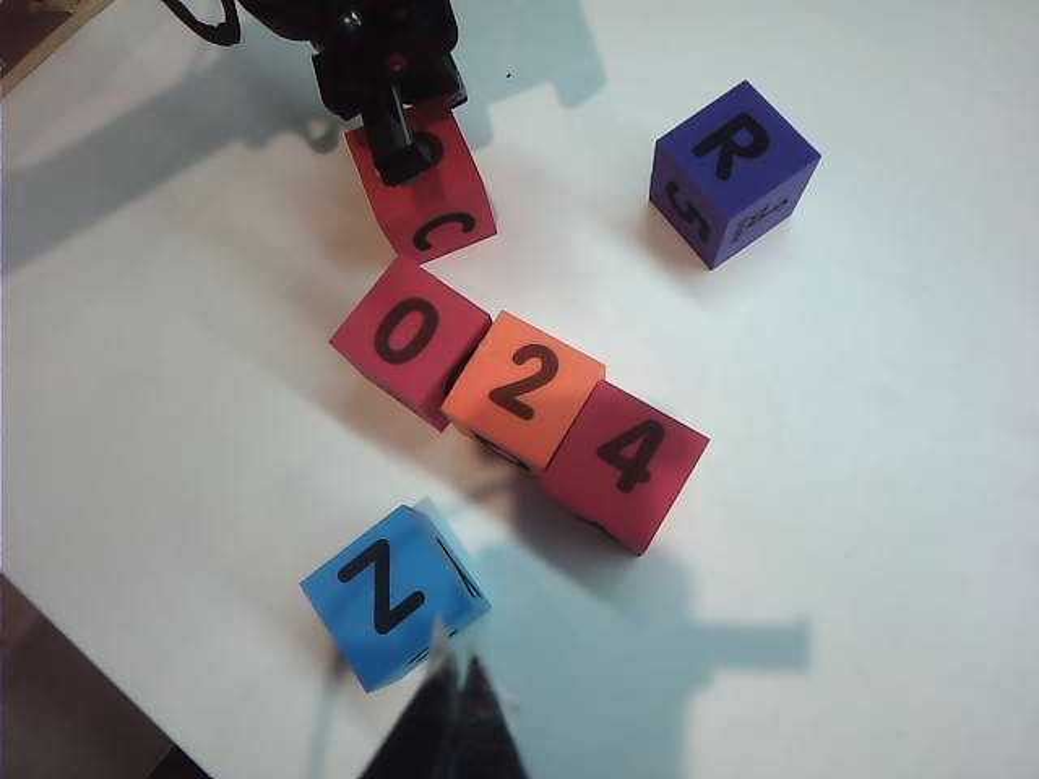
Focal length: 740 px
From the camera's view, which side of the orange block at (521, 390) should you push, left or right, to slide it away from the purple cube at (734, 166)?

Right.

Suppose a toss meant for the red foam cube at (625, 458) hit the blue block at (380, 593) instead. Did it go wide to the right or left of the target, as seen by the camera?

Left.

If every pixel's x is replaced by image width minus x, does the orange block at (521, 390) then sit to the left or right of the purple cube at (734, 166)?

Right.

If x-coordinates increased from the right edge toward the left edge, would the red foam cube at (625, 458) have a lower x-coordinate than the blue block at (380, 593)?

Yes.

